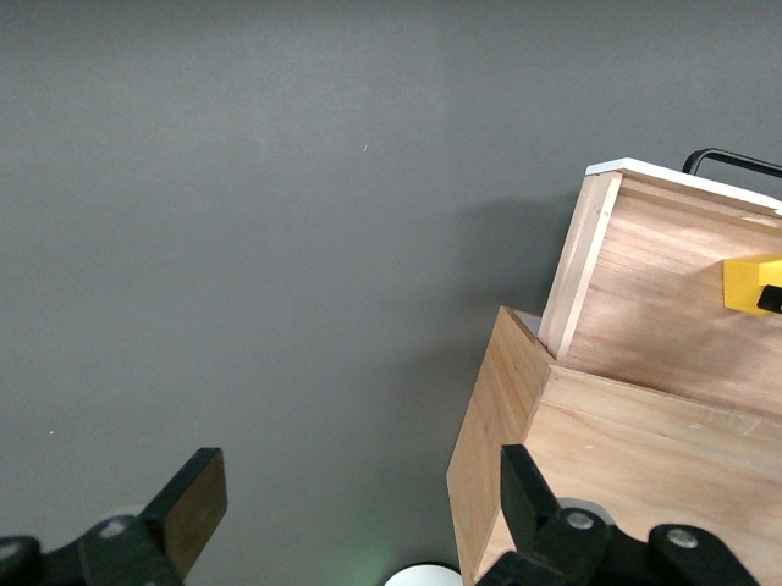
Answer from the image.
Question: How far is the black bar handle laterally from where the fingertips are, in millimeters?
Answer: 305 right

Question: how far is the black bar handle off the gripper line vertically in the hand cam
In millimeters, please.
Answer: 168 up

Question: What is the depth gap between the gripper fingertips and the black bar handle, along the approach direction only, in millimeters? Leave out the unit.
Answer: 276

